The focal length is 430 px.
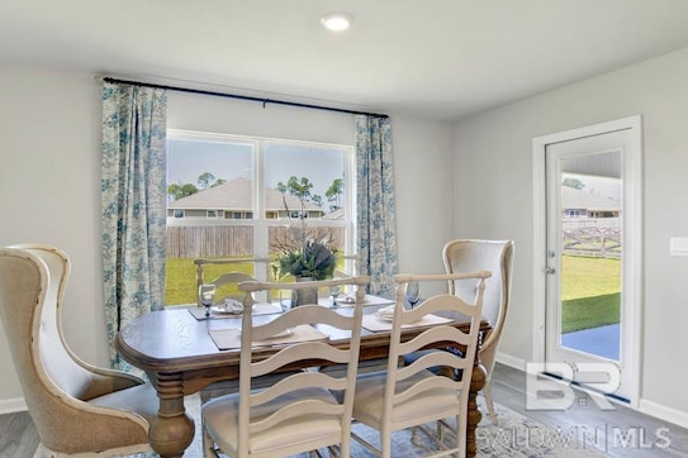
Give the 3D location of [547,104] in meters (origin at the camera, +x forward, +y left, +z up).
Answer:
(3.68, -1.71, 1.04)

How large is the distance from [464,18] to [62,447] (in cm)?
274

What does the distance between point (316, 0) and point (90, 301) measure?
259 cm

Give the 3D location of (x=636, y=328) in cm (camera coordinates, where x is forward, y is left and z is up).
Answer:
(301, -202, -69)

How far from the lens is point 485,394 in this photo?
2.79 m

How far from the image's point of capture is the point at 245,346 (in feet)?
5.02

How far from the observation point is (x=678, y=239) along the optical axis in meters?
2.80

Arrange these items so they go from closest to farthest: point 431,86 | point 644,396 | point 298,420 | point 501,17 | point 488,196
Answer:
point 298,420 < point 501,17 < point 644,396 < point 431,86 < point 488,196

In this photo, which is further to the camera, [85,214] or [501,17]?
[85,214]

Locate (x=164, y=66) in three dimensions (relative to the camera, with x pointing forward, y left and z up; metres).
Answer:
(3.05, 1.26, 1.14)

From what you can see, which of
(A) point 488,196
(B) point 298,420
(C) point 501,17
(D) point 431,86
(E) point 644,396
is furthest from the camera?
(A) point 488,196

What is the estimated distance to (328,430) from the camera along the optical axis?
1.76 m

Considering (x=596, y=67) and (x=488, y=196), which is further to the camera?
(x=488, y=196)

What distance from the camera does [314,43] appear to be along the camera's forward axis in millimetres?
2717

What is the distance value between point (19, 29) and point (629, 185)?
401 centimetres

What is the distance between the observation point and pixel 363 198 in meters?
4.13

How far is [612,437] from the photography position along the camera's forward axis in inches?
103

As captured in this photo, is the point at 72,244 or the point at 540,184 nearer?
the point at 72,244

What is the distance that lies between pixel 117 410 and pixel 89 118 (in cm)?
235

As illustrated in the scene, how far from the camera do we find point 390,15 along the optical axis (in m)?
2.36

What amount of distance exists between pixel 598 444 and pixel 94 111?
157 inches

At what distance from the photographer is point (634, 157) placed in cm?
307

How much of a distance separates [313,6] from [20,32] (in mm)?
1722
